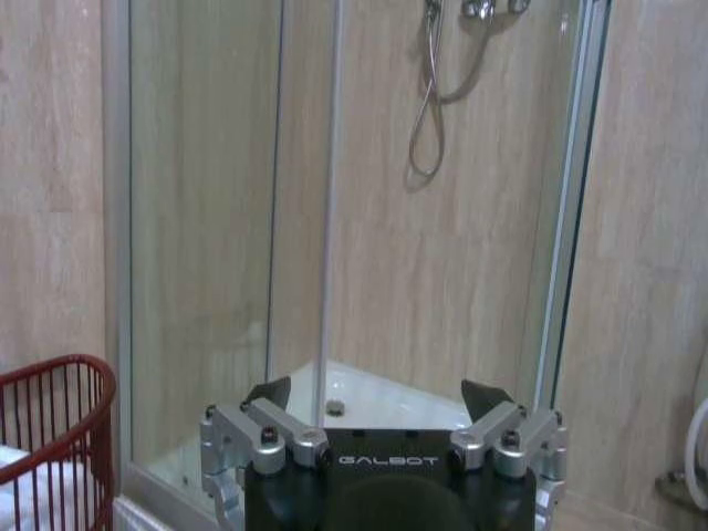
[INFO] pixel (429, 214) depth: 127.4 cm
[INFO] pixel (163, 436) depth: 77.2 cm
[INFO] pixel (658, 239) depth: 102.6 cm
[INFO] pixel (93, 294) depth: 70.7 cm
